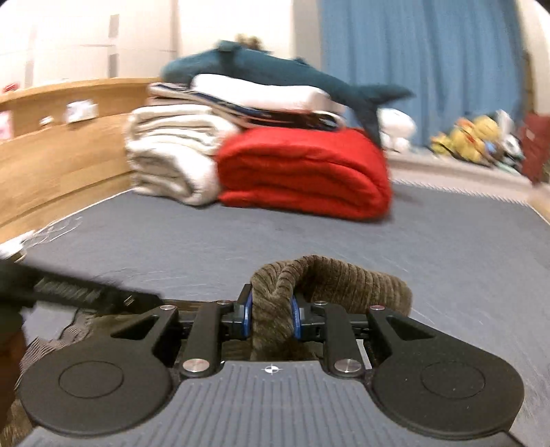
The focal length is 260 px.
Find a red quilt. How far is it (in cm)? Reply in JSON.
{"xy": [335, 174], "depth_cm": 70.5}
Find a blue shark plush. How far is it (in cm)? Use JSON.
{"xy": [232, 59], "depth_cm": 93.3}
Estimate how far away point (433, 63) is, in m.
1.27
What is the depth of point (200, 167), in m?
0.91
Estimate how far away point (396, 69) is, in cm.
142.9
